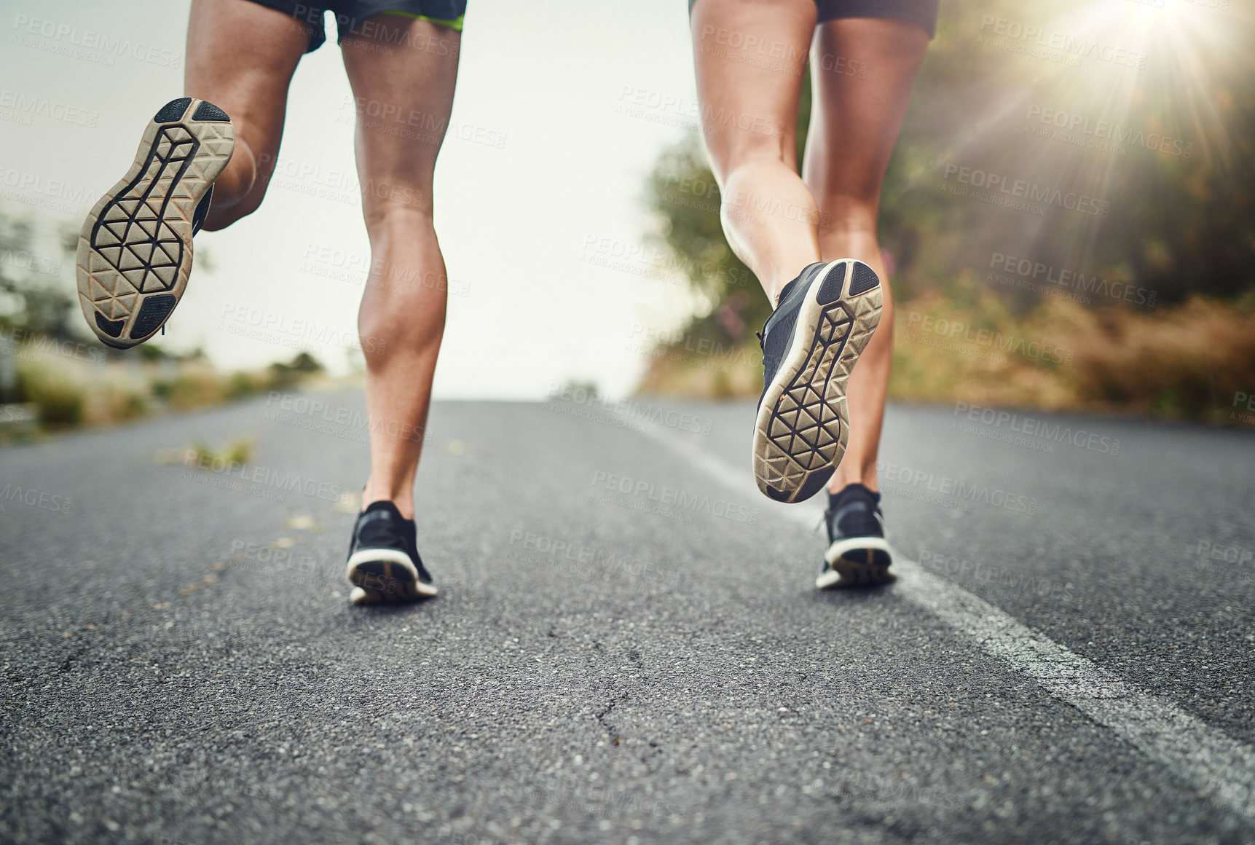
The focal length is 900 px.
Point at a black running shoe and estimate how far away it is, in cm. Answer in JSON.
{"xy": [152, 222], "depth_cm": 93.7}
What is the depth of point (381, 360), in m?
1.14
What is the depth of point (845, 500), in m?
1.15
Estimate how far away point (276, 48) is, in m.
1.06
